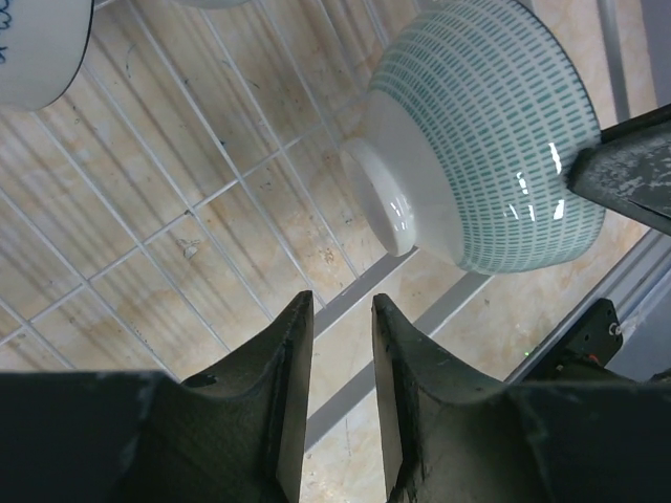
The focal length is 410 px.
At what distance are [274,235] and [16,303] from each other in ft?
0.443

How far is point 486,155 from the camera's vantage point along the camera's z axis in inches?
4.80

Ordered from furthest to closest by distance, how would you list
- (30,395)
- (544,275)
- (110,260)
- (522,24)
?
(544,275)
(110,260)
(522,24)
(30,395)

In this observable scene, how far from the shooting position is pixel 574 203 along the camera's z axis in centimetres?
12.2

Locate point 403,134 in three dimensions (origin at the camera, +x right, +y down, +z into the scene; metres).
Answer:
(0.021, -0.040, 0.139)

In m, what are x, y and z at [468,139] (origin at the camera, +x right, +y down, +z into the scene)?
(0.038, -0.034, 0.123)

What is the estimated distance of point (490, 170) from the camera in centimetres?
12.3

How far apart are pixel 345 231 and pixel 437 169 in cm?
14.6

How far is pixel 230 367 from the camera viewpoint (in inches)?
3.28

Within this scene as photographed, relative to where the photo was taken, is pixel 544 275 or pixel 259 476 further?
pixel 544 275

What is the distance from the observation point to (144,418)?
0.108 feet

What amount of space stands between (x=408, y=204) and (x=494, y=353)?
0.270 m

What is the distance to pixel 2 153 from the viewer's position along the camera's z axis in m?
0.186

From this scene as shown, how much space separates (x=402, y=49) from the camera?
143 millimetres

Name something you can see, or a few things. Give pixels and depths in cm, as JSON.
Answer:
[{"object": "green-patterned bowl", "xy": [493, 136], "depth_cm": 11.9}, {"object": "dish rack", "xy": [210, 245], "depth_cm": 23.7}]

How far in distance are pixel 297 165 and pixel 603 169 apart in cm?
17.5

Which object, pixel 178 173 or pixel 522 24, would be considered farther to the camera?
pixel 178 173

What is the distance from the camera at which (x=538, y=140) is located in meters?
0.116
